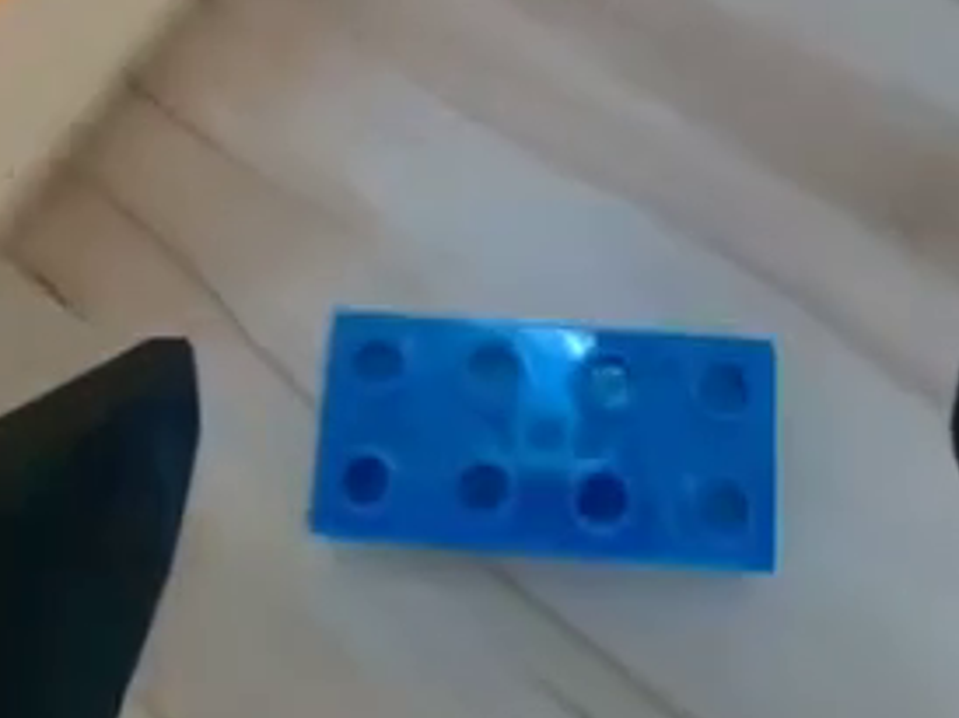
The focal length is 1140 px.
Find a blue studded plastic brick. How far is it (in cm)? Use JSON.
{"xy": [526, 439], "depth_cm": 15.6}
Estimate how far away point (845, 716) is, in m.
0.158
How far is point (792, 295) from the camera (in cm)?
17.7
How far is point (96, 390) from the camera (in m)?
0.090
